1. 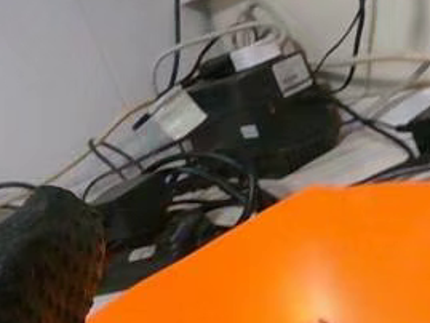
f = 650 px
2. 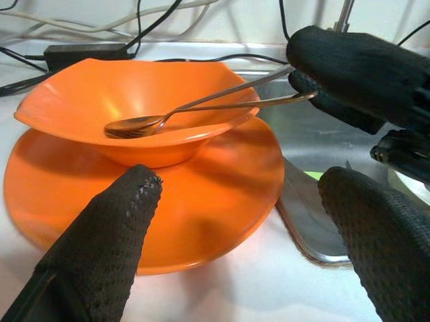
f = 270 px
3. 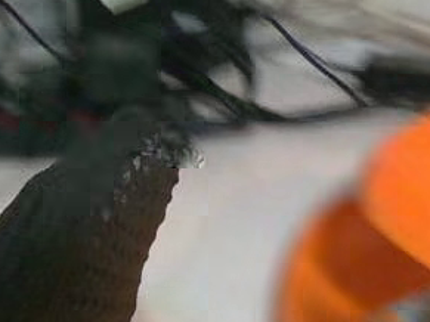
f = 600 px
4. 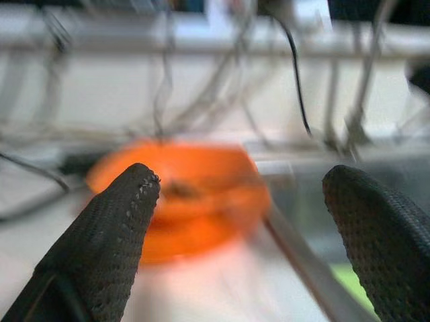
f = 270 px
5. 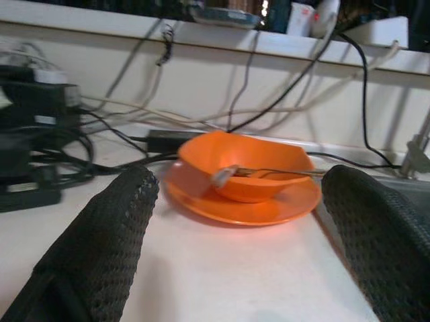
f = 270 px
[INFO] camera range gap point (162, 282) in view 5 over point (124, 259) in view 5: 0.16 metres.
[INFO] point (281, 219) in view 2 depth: 0.20 metres.
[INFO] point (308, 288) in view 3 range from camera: 0.27 metres.
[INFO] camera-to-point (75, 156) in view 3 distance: 0.08 metres.
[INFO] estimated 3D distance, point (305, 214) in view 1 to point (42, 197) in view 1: 0.23 metres.
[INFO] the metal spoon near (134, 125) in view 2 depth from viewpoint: 0.25 metres.
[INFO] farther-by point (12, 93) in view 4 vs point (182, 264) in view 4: 0.17 metres.
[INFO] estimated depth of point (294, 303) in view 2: 0.15 metres.
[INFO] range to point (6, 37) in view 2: 0.47 metres.
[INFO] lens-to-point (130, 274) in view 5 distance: 0.07 metres.
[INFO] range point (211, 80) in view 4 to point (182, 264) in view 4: 0.34 metres.
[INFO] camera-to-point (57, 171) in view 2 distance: 0.21 metres.
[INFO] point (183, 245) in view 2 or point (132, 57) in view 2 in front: Point (183, 245) in view 2.
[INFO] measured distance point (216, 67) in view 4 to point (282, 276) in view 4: 0.37 metres.
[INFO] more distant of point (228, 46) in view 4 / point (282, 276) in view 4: Point (228, 46) in view 4.
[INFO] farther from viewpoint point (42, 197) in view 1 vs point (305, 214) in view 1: Point (305, 214) in view 1.
